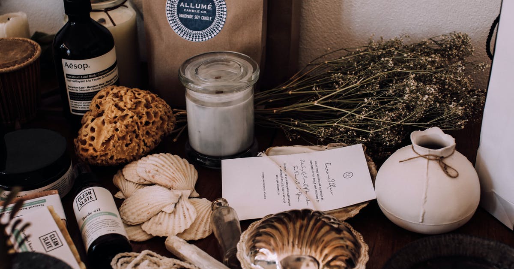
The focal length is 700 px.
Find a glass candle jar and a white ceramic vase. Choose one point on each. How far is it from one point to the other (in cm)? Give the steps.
Glass candle jar: pixel (219, 106), depth ≈ 75.1 cm
White ceramic vase: pixel (428, 185), depth ≈ 66.9 cm
Offset across the image ≈ 21.9 cm
Depth offset = 75.1 − 66.9 = 8.2 cm
Total distance = √(offset across the image² + depth offset²) = √(21.9² + 8.2²) = 23.4 cm
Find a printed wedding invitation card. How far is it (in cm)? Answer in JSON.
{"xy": [296, 181], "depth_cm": 74.9}
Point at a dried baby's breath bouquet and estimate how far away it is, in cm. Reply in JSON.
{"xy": [377, 93], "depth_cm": 80.6}
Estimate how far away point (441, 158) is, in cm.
68.0
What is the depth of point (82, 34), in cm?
77.6
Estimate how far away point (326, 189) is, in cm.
73.9
